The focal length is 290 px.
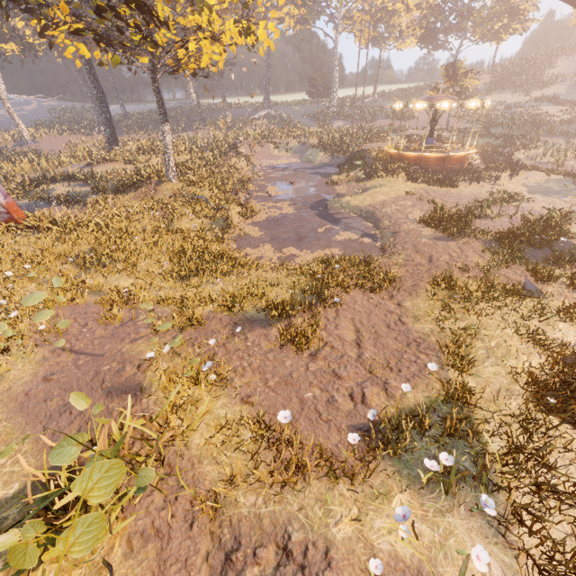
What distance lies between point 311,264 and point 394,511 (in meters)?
9.00

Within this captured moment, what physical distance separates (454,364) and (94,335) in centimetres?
942

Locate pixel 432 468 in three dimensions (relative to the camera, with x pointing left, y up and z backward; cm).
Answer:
(-222, -278, -443)

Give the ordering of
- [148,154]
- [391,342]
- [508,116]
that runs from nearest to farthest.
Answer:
[391,342] < [148,154] < [508,116]

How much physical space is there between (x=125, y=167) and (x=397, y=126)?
38.8 m

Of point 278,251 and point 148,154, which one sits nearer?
point 278,251

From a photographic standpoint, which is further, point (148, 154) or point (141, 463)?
point (148, 154)

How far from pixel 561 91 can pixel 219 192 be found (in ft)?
189

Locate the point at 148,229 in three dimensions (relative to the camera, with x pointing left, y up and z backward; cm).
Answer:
(729, 305, -1511)

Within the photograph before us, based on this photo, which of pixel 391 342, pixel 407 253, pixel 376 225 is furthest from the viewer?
pixel 376 225

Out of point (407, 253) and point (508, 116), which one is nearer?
point (407, 253)

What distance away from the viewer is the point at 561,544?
3.99 m

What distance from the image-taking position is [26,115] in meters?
62.4

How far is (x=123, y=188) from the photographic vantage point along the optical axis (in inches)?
792

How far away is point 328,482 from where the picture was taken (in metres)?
4.64

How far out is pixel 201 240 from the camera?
45.9 feet

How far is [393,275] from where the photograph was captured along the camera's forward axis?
1039 centimetres

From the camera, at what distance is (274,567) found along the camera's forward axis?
3887 mm

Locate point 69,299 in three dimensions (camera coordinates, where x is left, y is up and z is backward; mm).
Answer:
(7661, -395, -10109)

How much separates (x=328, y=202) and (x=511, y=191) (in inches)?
453

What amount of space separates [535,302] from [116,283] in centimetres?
1444

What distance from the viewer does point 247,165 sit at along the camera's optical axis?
97.3ft

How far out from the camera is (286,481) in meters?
4.59
